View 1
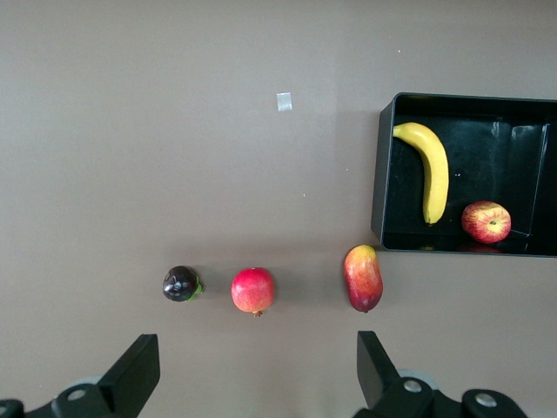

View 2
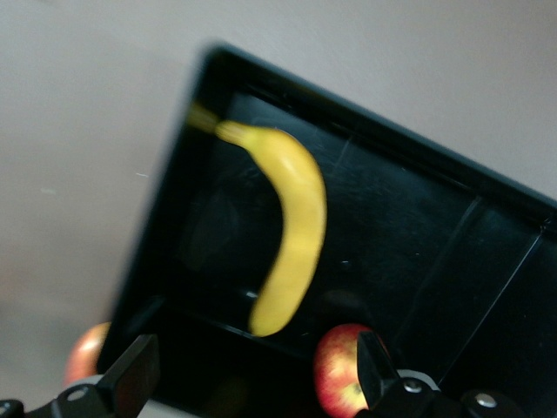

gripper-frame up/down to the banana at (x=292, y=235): up by 3cm
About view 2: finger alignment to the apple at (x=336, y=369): right by 6cm and down by 8cm
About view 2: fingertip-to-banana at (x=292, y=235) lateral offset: right by 2cm
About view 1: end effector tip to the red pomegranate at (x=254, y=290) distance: 42cm
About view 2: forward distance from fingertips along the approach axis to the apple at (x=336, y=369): 11cm
